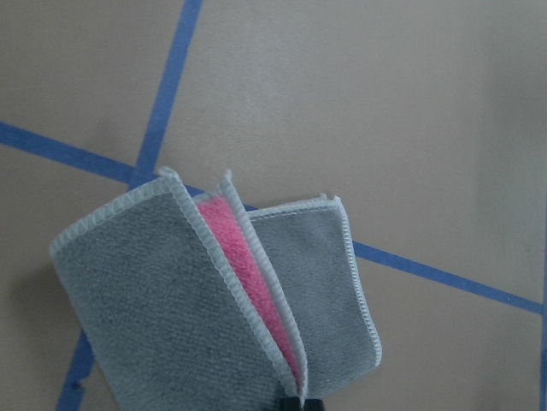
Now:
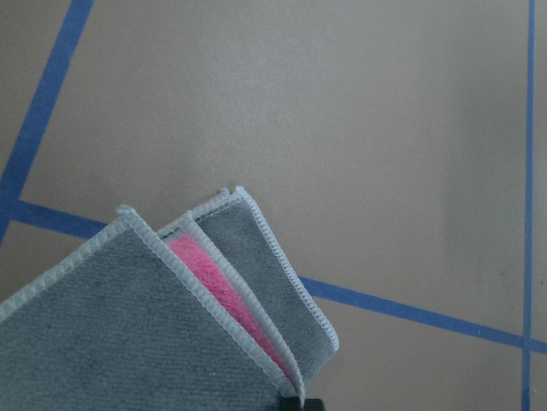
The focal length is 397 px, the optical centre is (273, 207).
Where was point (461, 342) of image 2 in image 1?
[493, 308]
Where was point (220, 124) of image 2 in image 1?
[305, 110]
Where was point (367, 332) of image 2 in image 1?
[420, 296]
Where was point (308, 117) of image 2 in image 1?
[374, 105]
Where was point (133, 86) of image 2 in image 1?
[236, 74]
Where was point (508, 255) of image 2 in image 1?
[532, 234]
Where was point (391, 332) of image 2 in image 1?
[438, 296]
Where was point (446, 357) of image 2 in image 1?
[482, 320]
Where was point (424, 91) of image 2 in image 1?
[466, 84]
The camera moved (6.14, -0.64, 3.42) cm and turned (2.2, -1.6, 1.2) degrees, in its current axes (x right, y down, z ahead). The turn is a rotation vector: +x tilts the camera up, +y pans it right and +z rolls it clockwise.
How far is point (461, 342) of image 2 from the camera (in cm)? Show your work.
Match in image 1: (493, 308)
Lens distortion: small
Corrected for the turn = (493, 308) rotated by (-2.2, 1.6, -1.2) degrees = (512, 321)
Disparity in x = 512 − 461 = 51 px
Pixels from centre = 512 − 273 = 239 px
Depth = (focal length × move right − pixels from centre × move ahead) / disparity = (397 × 6.14 − 239 × 3.42) / 51 = (2437.58 − 817.38) / 51 = 1620.2 / 51 = 31.8 cm
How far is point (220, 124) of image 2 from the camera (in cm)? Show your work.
Match in image 1: (305, 110)
Lens distortion: small
Corrected for the turn = (305, 110) rotated by (-2.2, 1.6, -1.2) degrees = (314, 125)
Disparity in x = 314 − 220 = 94 px
Pixels from centre = 314 − 273 = 41 px
Depth = (focal length × move right − pixels from centre × move ahead) / disparity = (397 × 6.14 − 41 × 3.42) / 94 = (2437.58 − 140.22) / 94 = 2297.36 / 94 = 24.4 cm
